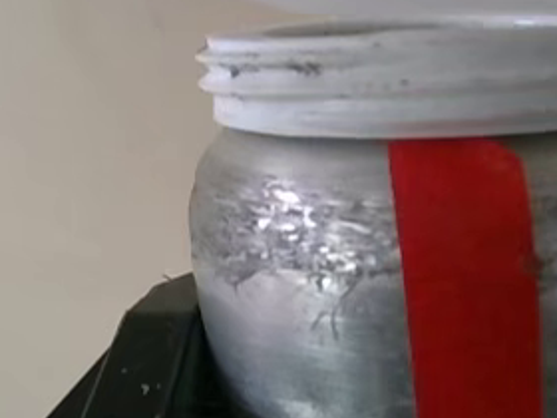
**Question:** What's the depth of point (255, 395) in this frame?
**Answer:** Around 71 millimeters.

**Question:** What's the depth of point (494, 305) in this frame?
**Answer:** Around 59 millimeters.

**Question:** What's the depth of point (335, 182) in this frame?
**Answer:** Around 62 millimeters.

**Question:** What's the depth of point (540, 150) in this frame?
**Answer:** Around 60 millimeters.

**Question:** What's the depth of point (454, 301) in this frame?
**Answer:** Around 59 millimeters.

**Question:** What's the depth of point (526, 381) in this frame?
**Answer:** Around 60 millimeters.

